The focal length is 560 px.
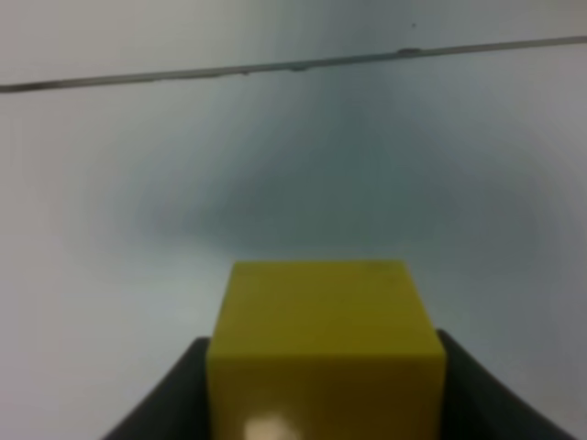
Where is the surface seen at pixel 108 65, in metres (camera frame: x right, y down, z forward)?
(-0.064, -0.053, 0.192)

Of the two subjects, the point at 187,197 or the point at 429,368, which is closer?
the point at 429,368

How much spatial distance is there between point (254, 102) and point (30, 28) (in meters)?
0.079

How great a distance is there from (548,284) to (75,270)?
17.1 centimetres

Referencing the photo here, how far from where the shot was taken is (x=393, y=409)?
10.6cm

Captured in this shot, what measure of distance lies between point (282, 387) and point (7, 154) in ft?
0.475

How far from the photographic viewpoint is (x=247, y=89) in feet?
0.636

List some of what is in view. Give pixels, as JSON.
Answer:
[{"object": "yellow cube", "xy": [321, 339]}]

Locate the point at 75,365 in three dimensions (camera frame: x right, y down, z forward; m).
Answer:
(-0.081, 0.054, 0.209)

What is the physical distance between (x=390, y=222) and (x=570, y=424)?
0.125 metres

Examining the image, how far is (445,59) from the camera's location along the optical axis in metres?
0.192

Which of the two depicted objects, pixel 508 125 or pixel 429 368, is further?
pixel 508 125

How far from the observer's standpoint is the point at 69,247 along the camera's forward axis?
0.663 feet

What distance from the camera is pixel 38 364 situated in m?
0.209

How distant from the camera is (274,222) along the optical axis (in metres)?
0.201

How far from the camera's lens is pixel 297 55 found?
0.192 meters

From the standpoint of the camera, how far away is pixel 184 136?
7.72 inches

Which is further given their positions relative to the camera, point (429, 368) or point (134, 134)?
point (134, 134)
